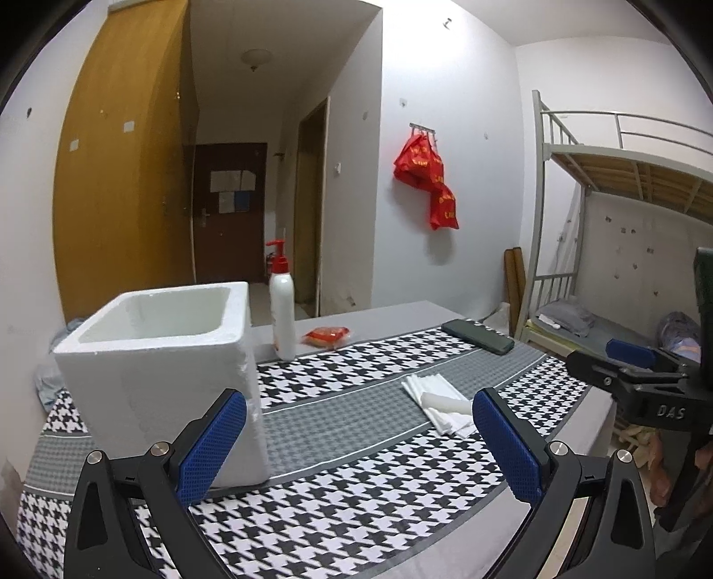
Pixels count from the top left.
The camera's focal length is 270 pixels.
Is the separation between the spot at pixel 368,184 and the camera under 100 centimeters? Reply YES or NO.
NO

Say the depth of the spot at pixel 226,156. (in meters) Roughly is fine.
roughly 3.02 meters

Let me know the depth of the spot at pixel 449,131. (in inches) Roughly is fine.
roughly 59 inches

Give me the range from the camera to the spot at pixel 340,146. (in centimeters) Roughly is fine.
roughly 173 centimeters

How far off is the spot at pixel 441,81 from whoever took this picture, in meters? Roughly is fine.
roughly 1.33 meters

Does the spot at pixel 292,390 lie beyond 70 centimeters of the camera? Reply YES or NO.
NO

